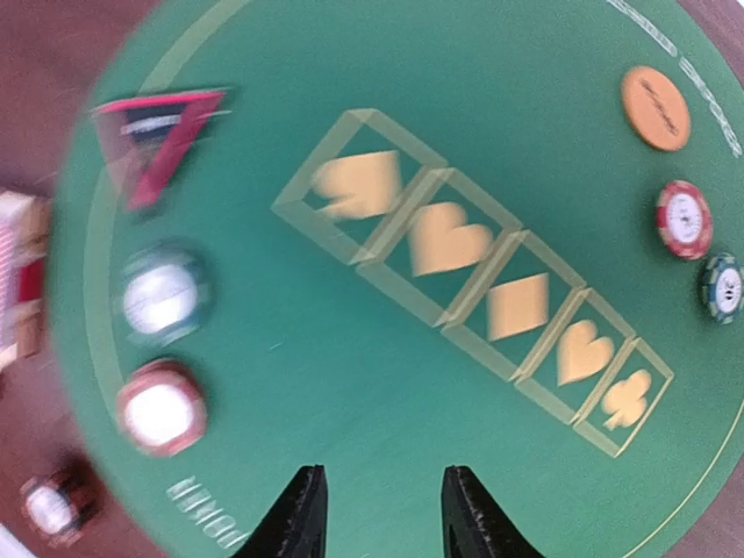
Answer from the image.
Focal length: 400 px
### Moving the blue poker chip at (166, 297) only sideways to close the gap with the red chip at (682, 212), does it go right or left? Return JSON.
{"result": "right"}

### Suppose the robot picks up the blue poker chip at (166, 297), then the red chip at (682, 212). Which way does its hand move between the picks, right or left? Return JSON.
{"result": "right"}

